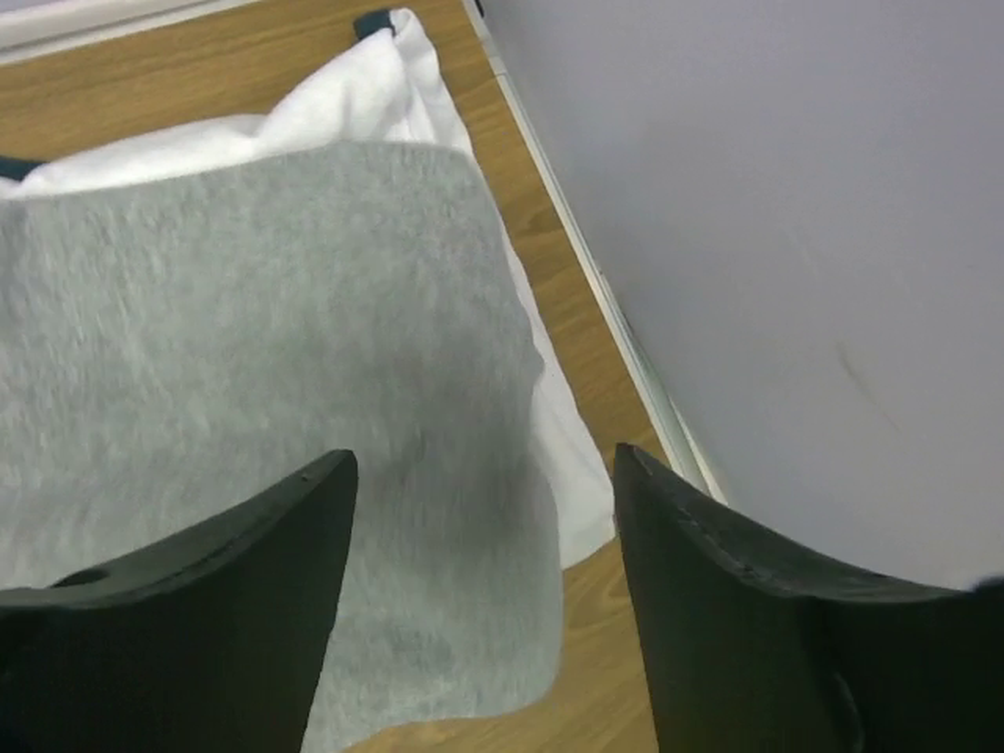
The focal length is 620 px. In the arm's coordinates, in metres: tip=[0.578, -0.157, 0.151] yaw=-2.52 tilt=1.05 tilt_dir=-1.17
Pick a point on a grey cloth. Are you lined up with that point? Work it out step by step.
Grey cloth: pixel (217, 328)
Spot straight below the gripper: (414, 462)
Error right in the image ≈ -0.068 m
Error up in the image ≈ 0.045 m
Image right, in the arm's axes = (cos(yaw), sin(yaw)) = (cos(-2.52), sin(-2.52)) = (-0.813, -0.582)
Image up, in the arm's axes = (-sin(yaw), cos(yaw)) = (0.582, -0.813)
Move = error right × image right + error up × image up = -0.068 × (-0.813, -0.582) + 0.045 × (0.582, -0.813) = (0.081, 0.003) m
New position = tip + move = (0.578, -0.157) + (0.081, 0.003) = (0.659, -0.154) m
Distance to move = √(0.081² + 0.003²) = 0.081 m
Lined up (within 0.02 m)? 0.081 ≥ 0.02, so no
